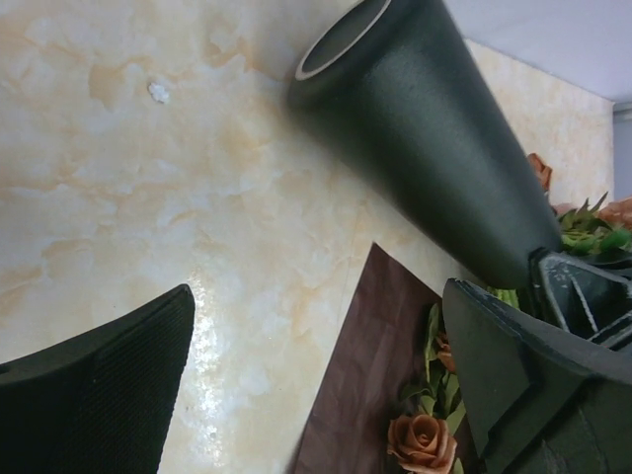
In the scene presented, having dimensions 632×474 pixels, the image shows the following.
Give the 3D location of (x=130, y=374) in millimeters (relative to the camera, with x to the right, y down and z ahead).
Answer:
(-43, 32, 99)

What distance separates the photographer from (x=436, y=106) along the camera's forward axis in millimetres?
216

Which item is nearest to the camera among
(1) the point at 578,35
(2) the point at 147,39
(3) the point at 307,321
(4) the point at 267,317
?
(2) the point at 147,39

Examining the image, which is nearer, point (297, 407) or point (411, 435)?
point (297, 407)

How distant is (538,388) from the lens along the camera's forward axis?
3.37 inches

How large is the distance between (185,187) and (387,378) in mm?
216

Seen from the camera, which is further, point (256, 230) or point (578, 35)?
point (578, 35)

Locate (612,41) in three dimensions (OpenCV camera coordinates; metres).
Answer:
(0.323, -0.212, 0.453)

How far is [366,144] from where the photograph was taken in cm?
23.0

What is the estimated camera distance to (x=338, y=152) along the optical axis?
25.6cm

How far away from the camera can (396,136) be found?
0.731 ft

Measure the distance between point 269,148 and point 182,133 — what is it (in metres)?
0.054

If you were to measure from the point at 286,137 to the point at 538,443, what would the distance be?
21.7 cm

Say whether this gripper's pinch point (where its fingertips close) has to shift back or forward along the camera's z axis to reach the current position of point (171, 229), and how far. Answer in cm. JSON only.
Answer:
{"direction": "forward", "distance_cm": 6.9}

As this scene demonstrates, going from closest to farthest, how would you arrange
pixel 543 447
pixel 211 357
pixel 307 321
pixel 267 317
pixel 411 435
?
pixel 543 447 → pixel 211 357 → pixel 267 317 → pixel 307 321 → pixel 411 435

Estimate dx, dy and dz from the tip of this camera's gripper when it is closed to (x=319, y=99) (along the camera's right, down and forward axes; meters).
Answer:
(-0.001, -0.089, 0.065)

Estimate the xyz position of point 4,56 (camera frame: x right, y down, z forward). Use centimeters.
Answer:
(-12.5, -7.2, 17.1)

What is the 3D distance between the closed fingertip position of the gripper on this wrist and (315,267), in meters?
0.133

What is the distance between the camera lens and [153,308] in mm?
118

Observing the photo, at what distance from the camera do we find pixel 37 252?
18.0 cm

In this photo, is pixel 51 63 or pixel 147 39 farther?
pixel 147 39

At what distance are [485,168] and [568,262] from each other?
107mm

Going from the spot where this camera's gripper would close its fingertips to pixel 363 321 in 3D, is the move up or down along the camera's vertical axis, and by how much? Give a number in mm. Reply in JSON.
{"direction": "down", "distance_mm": 43}

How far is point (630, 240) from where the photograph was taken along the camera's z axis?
1.164 ft

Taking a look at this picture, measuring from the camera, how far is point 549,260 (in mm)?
290

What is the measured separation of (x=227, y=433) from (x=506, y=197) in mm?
217

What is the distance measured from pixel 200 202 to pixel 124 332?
5.37 inches
